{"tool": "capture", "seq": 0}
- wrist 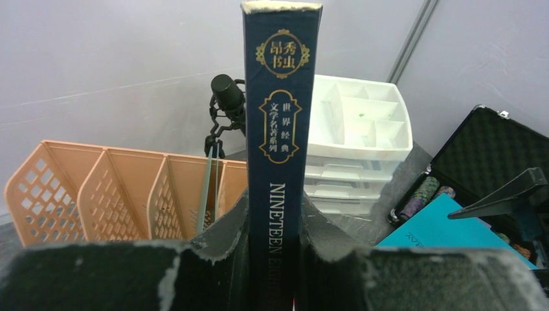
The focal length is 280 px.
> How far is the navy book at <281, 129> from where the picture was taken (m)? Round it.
0.07 meters
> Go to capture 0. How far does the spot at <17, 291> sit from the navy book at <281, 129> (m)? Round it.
0.05 meters
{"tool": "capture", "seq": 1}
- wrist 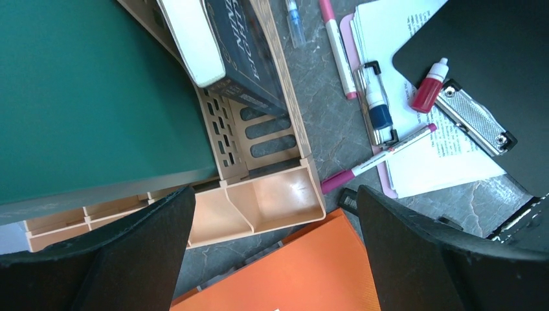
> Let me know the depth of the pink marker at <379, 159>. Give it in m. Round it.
0.31 meters
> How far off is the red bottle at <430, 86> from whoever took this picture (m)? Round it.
0.29 meters
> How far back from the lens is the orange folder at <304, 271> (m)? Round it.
0.30 meters
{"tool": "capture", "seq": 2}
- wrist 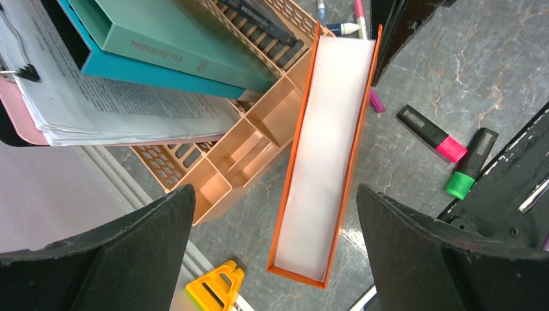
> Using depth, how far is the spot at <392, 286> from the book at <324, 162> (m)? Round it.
0.10 meters
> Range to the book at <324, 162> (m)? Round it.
0.19 meters
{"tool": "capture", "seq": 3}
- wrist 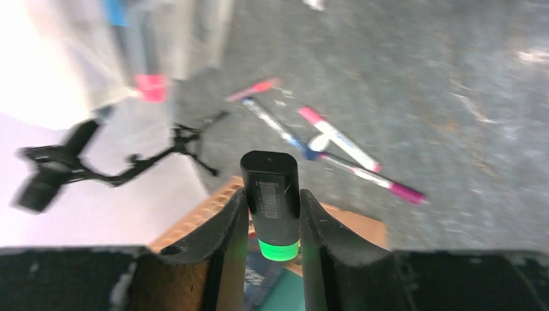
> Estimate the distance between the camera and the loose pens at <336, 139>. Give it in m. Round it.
0.36 meters
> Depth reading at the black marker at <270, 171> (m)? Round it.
0.12 meters
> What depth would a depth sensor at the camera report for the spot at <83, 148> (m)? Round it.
0.44 meters
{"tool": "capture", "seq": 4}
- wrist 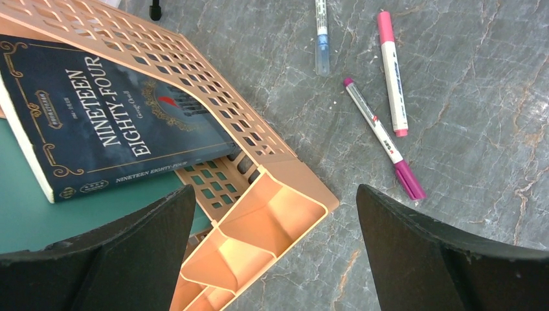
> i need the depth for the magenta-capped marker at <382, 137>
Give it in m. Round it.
0.28 meters
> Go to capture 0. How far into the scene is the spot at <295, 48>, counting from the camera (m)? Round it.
0.06 meters
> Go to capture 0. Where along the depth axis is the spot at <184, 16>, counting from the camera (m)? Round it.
0.50 meters
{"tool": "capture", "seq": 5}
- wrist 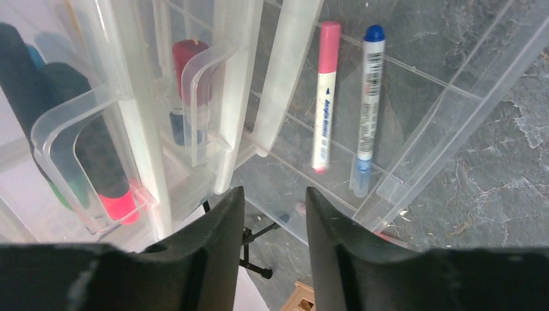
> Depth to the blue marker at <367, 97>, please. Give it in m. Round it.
0.19 meters
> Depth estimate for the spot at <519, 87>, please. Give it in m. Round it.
0.14 meters
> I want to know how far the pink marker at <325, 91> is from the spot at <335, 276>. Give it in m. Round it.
0.15 meters
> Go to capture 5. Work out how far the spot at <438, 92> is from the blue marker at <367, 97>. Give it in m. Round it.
0.04 meters
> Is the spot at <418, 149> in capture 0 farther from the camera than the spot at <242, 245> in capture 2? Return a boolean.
true
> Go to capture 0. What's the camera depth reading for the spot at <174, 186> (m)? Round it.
0.42 meters
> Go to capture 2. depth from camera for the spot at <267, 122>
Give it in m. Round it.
0.45 meters
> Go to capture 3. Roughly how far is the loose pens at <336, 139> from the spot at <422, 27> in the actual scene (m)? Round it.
0.16 meters
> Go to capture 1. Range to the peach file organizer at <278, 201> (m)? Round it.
0.35 meters
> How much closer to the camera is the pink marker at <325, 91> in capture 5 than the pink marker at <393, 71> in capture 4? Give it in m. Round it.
0.07 meters
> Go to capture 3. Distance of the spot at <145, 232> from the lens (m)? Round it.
0.68 meters
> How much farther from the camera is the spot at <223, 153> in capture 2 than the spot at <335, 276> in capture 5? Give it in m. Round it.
0.37 meters
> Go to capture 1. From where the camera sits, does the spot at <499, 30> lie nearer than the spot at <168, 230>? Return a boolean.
false
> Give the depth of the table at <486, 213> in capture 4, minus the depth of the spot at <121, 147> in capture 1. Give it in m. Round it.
0.11 meters
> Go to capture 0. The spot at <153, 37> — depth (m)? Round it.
0.50 meters
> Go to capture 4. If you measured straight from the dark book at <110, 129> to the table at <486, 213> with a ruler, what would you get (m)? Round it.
0.34 meters
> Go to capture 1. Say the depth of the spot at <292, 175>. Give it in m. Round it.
0.34 meters
